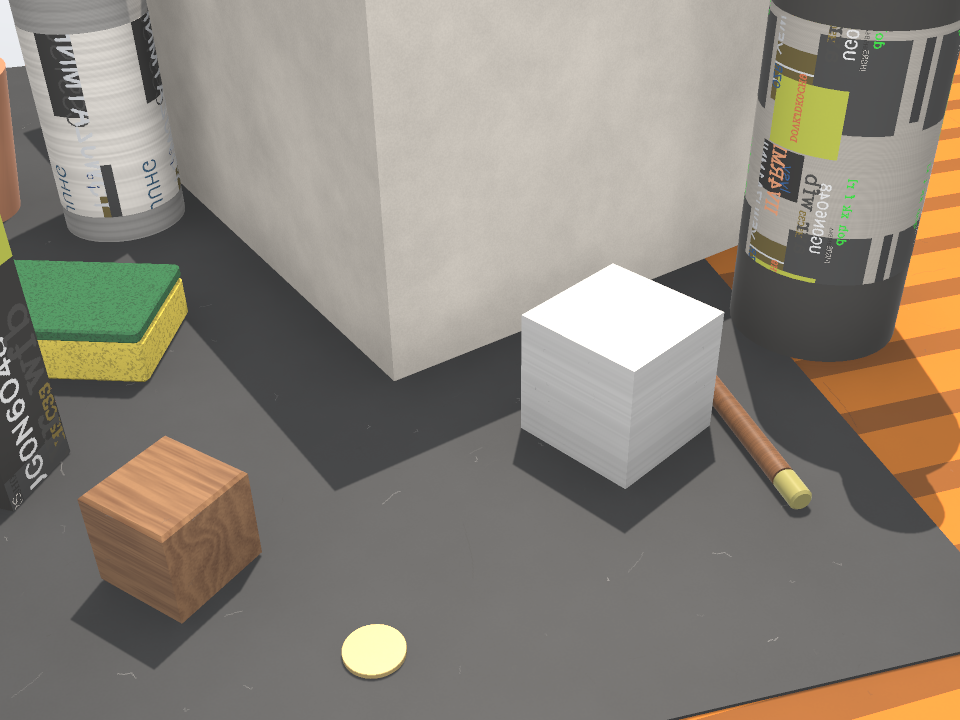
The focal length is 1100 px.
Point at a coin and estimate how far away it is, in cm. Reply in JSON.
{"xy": [374, 651], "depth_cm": 35.9}
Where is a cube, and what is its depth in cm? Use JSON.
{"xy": [172, 527], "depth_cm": 35.4}
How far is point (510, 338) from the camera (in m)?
0.51
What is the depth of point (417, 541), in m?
0.40
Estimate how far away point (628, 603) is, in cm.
37.7
